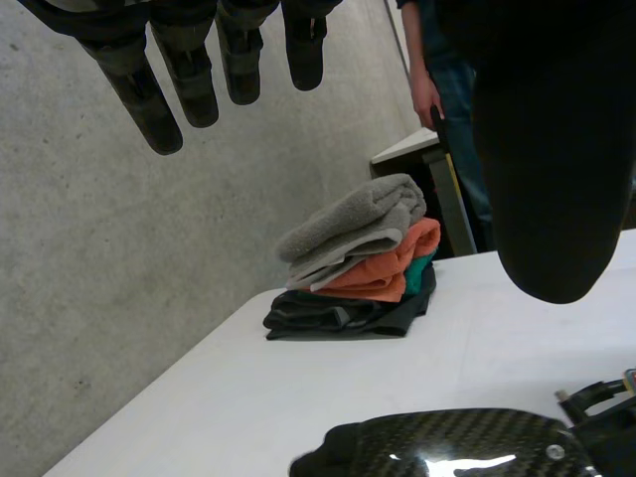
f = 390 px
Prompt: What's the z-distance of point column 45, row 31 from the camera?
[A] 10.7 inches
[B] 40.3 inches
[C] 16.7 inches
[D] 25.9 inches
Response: [D]

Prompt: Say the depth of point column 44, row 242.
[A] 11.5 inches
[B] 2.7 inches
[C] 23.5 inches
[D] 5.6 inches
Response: [C]

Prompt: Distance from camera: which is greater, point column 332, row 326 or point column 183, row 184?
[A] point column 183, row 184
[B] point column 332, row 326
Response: [A]

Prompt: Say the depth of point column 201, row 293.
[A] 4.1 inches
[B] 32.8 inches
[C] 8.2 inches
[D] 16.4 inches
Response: [B]

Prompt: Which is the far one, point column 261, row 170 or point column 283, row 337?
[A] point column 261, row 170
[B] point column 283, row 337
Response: [A]

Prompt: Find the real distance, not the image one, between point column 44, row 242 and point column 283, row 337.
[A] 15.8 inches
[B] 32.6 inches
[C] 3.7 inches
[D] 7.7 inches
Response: [A]

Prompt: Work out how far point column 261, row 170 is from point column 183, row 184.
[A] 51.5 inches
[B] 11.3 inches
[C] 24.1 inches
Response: [B]

